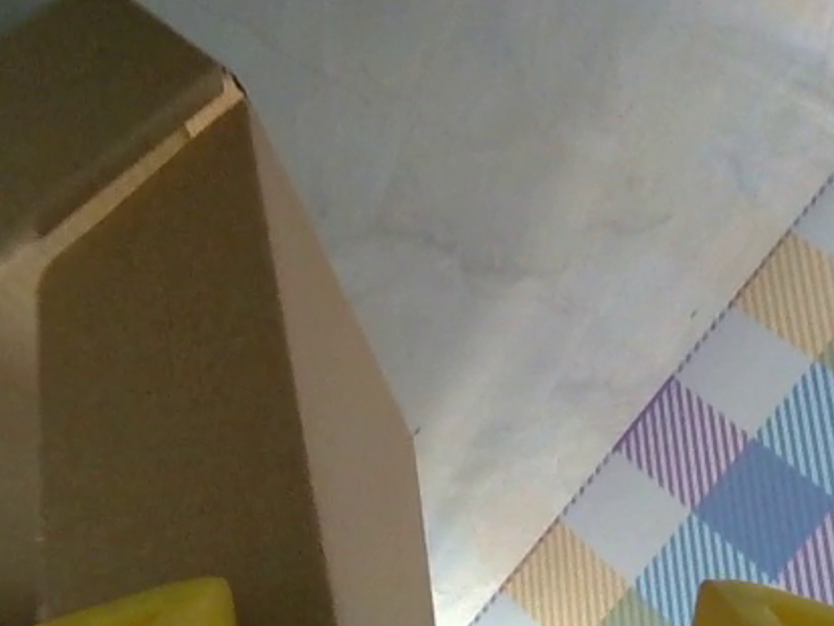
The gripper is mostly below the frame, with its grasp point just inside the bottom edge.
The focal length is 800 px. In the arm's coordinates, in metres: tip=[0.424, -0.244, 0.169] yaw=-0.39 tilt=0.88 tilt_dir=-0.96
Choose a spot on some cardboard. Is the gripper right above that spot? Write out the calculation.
Cardboard: pixel (103, 386)
Spot straight below the gripper: (340, 499)
Gap right in the image ≈ -0.012 m
Gap up in the image ≈ 0.004 m
Image right, in the arm's axes = (cos(yaw), sin(yaw)) = (cos(-0.39), sin(-0.39)) = (0.925, -0.380)
Image up, in the arm's axes = (-sin(yaw), cos(yaw)) = (0.380, 0.925)
Move = gap right × image right + gap up × image up = -0.012 × (0.925, -0.380) + 0.004 × (0.380, 0.925) = (-0.010, 0.008) m
New position = tip + move = (0.424, -0.244) + (-0.010, 0.008) = (0.414, -0.236) m
Length of the move = √((-0.010)² + 0.008²) = 0.013 m
Lined up (within 0.02 m)? 0.013 < 0.02, so yes
